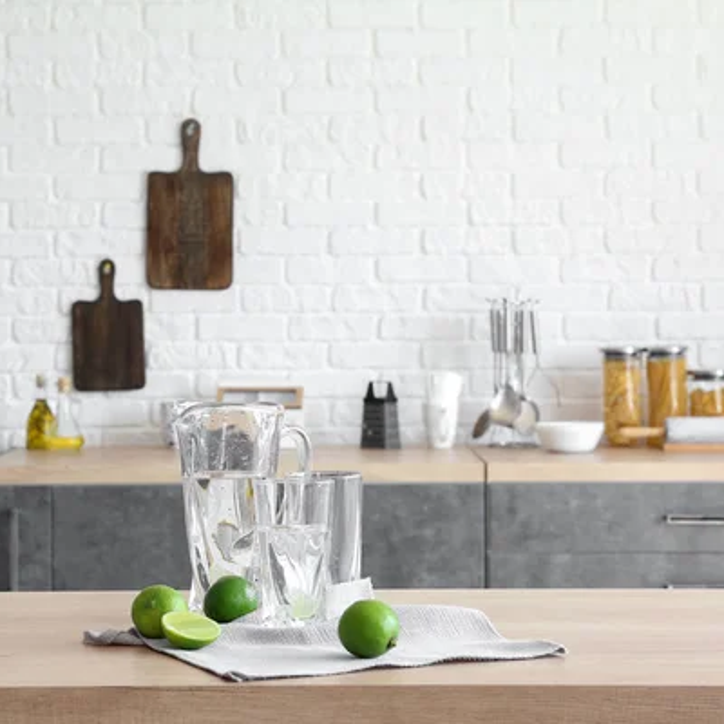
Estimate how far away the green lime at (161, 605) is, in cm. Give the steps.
Edge pixels: (131, 608), (188, 608)
Actual size: about 7.3 cm
Size in the image = 188 - 131 = 57 px
Focal length: about 1500 px
Distance = focal length * actual size / size in the image = 1500 * 7.3 / 57 = 192.1 cm
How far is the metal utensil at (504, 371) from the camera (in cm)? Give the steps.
Edge pixels: (504, 298), (504, 426)
Actual size: about 38.0 cm
Size in the image = 426 - 298 = 128 px
Distance = focal length * actual size / size in the image = 1500 * 38.0 / 128 = 445.3 cm
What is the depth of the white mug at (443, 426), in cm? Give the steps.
Edge pixels: (441, 404), (441, 449)
Actual size: about 13.2 cm
Size in the image = 449 - 404 = 45 px
Distance = focal length * actual size / size in the image = 1500 * 13.2 / 45 = 440.0 cm
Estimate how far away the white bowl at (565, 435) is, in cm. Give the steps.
Edge pixels: (536, 435), (603, 435)
Actual size: about 18.6 cm
Size in the image = 603 - 536 = 67 px
Distance = focal length * actual size / size in the image = 1500 * 18.6 / 67 = 416.4 cm
